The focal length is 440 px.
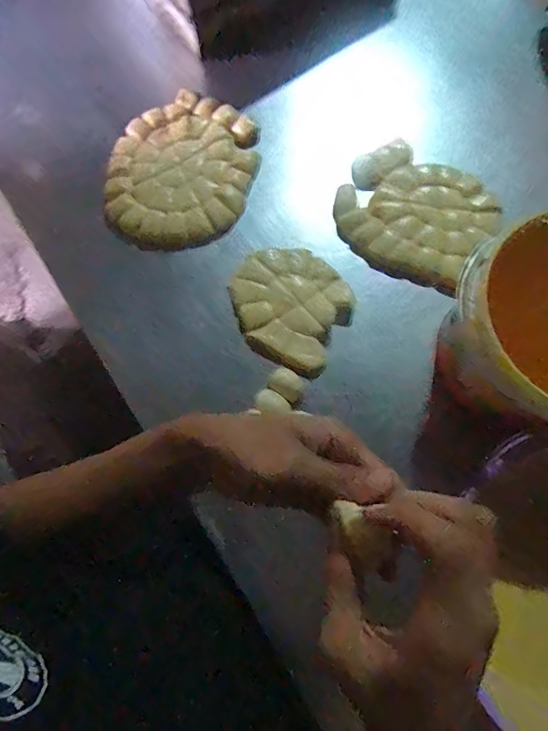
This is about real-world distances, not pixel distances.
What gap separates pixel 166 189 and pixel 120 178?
0.221 feet

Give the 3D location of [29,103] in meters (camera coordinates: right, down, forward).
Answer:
(-0.485, -0.521, 0.872)

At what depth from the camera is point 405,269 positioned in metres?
0.604

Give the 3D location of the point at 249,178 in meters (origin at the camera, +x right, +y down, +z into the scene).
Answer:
(-0.036, -0.276, 0.650)

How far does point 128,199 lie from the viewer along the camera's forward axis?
2.018 feet

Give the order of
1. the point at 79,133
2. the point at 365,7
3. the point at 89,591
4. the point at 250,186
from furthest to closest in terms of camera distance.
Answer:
the point at 79,133 → the point at 365,7 → the point at 250,186 → the point at 89,591

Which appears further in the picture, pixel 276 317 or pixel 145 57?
pixel 145 57

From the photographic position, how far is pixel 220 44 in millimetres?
725

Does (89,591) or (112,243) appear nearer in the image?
(89,591)

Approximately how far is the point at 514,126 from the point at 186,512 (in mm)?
722

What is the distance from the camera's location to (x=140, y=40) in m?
0.971

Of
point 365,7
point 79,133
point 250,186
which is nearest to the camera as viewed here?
point 250,186

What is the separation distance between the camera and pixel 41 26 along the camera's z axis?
0.836m

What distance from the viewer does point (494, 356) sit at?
0.405m

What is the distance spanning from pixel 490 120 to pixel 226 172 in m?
0.419

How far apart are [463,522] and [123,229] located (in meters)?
0.563

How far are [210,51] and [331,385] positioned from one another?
594 millimetres

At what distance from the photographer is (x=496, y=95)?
2.226ft

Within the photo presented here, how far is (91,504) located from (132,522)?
1.62 inches

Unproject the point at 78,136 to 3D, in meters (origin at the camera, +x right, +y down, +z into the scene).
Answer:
(-0.437, -0.511, 0.978)

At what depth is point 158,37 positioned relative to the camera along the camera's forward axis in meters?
0.982

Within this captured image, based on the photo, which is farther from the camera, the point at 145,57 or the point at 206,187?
the point at 145,57

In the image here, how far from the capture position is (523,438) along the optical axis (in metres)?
0.402
